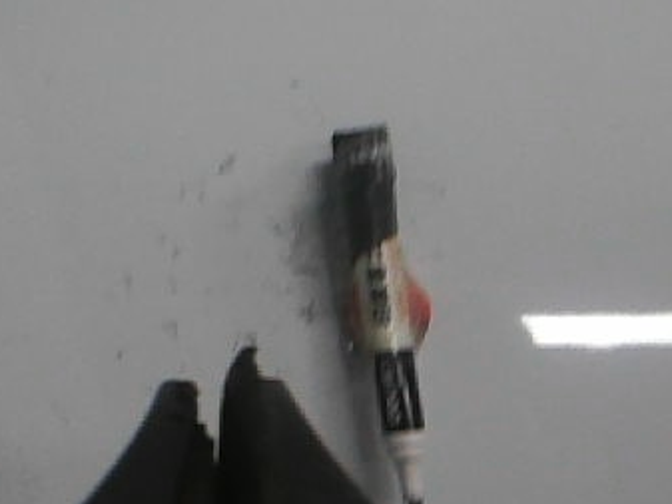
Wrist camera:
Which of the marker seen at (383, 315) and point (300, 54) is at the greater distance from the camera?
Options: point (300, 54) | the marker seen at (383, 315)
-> point (300, 54)
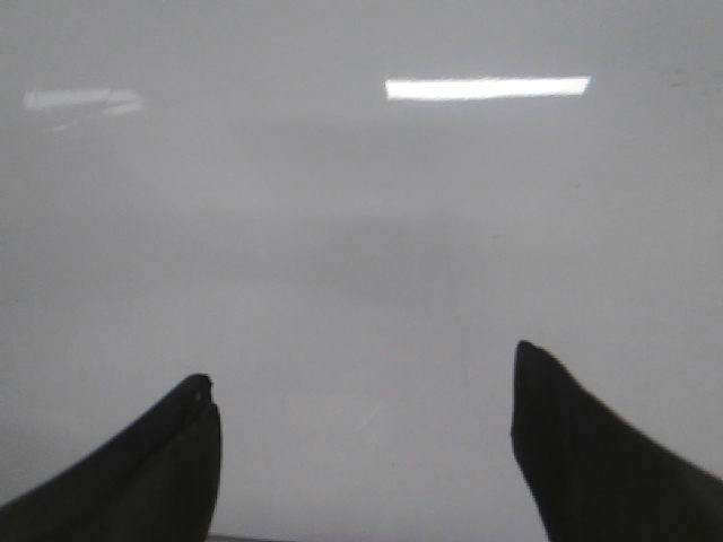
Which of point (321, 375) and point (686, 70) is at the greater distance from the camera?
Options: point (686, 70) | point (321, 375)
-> point (321, 375)
